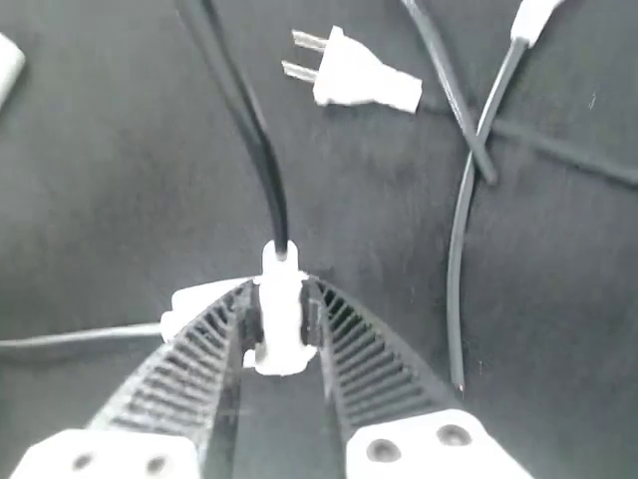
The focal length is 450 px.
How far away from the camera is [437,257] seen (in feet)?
0.542

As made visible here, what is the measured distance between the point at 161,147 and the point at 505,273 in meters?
0.142

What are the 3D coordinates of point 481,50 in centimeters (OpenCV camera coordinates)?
(6.3, -6.8, 17.0)

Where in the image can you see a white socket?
(177,300)

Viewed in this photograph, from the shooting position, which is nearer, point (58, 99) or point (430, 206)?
point (430, 206)

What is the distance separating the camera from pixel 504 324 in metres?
0.159

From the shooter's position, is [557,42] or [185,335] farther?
[557,42]

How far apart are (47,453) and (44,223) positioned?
14.5 centimetres

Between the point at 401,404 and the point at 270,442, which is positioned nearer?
the point at 401,404

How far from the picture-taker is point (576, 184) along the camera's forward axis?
160mm

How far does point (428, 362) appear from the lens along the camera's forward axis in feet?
0.531

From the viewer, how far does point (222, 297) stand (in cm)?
11.8

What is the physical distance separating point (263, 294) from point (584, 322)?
11.2 cm

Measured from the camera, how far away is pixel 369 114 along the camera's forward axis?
17.4 cm

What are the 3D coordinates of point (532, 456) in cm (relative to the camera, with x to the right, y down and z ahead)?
(7.4, 7.6, 15.4)

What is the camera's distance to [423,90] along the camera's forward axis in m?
0.172

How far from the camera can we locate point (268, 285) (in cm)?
12.5

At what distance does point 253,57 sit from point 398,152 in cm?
7.0

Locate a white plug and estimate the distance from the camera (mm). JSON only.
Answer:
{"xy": [279, 324], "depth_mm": 123}
